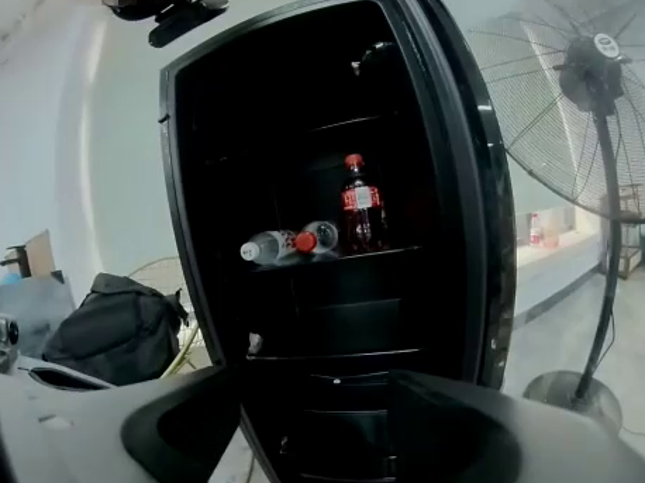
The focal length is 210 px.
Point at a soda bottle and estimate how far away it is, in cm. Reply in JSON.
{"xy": [355, 217], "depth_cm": 33.9}
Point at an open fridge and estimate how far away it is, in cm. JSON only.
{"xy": [328, 323], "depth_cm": 56.1}
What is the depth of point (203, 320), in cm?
29.7
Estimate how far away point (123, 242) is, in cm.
80.6
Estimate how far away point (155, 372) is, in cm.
41.8
